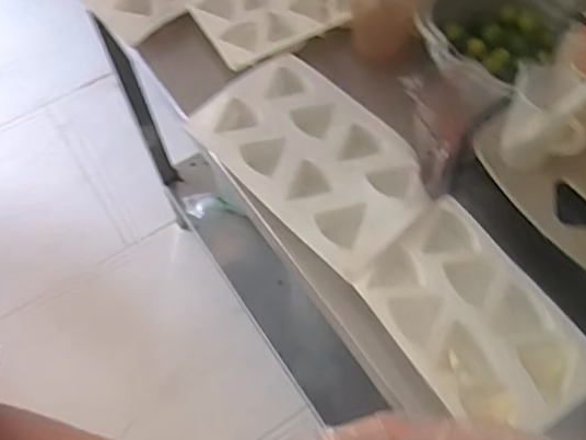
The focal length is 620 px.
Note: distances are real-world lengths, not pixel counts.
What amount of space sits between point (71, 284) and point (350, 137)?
40.49 inches

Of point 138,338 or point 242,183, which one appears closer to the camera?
point 242,183

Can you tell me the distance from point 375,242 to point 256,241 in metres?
0.76

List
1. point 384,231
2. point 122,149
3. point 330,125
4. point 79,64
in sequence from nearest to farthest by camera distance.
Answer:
point 384,231
point 330,125
point 122,149
point 79,64

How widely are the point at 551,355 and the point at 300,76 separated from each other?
41.1 cm

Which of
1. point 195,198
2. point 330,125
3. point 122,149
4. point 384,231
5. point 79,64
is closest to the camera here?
point 384,231

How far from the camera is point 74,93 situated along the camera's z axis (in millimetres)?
1752

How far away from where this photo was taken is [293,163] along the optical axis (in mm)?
674

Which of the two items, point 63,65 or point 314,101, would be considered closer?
point 314,101

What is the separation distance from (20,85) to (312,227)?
1.66 m

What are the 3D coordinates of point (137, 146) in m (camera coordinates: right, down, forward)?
(-0.398, -0.189, 1.584)

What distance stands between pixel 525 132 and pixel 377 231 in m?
0.17

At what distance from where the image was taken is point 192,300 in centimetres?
150.6

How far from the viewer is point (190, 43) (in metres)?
0.82

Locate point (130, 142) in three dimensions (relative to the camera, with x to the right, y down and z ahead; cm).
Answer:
(-41.8, -19.9, 160.0)

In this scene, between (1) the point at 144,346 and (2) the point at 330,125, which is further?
(1) the point at 144,346

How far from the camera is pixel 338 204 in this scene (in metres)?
0.64

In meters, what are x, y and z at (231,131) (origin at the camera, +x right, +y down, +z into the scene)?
(-0.070, -0.100, 0.702)

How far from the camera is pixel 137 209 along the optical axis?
5.213 feet

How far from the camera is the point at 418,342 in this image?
57.2cm

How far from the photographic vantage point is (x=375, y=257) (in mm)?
604

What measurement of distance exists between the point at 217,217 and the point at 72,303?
434 mm

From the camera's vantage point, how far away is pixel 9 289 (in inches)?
58.40
